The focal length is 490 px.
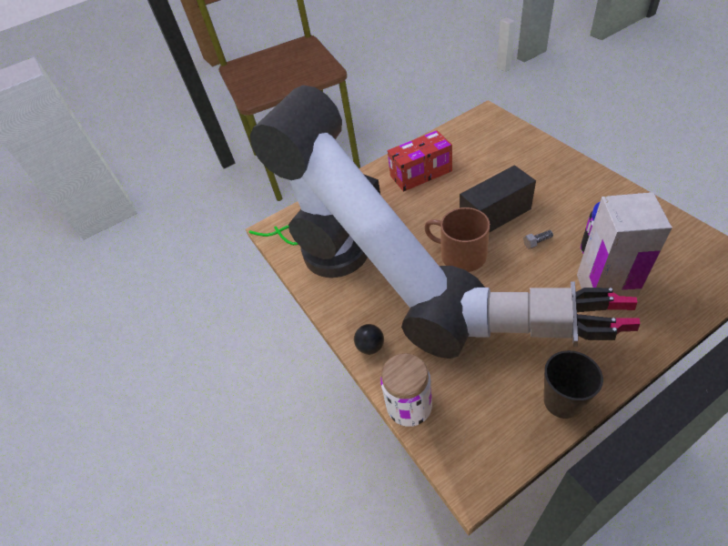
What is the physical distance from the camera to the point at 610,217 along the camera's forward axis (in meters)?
0.71

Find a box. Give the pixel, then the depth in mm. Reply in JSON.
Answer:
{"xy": [623, 243], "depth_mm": 705}

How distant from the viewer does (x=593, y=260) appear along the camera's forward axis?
78.8 centimetres

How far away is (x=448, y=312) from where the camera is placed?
0.73 meters

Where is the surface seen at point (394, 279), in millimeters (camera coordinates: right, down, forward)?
(48, 11, 766)

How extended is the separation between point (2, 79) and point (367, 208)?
5.617 ft

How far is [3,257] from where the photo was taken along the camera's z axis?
2.17 meters

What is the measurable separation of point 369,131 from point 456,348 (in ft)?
6.03

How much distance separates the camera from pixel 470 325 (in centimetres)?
74.5

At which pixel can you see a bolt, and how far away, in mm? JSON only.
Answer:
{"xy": [536, 238], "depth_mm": 920}

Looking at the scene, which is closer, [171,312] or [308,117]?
[308,117]

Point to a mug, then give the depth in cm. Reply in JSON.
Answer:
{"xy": [462, 229], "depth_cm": 94.6}

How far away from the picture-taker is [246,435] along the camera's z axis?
58.71 inches

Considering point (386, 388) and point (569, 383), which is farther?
point (569, 383)

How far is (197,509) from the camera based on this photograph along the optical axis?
1373 millimetres

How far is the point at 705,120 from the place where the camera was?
2.12 meters

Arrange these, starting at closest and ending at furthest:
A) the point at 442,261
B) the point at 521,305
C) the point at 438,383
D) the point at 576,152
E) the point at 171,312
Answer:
the point at 521,305
the point at 438,383
the point at 442,261
the point at 576,152
the point at 171,312

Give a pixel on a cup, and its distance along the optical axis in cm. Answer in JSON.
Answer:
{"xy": [571, 382], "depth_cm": 73.4}

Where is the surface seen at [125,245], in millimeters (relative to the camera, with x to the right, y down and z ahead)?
(-1029, -120, 2110)

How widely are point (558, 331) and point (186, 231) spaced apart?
5.793 feet

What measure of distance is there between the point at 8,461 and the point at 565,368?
66.83 inches
